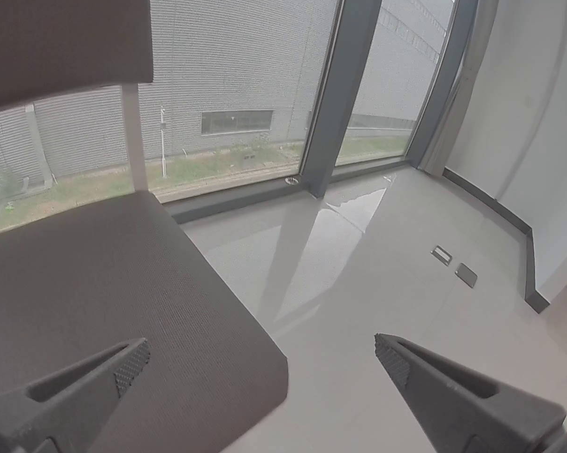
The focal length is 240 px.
### How far back from the lens is the surface at (351,233) in m? Return JSON.
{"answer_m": 1.151}

### What's the distance from my viewpoint to the surface at (391,160) in m? Return JSON.
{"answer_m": 1.993}

### Tell me the distance from the camera to the surface at (223,438). [m] Return JSON.
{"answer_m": 0.147}

### Looking at this photo, what's the depth of the surface at (315,405) in m? Return JSON.
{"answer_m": 0.545}

### Is the separation between the surface at (300,359) and the camera under 0.34 m? Return JSON.
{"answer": false}

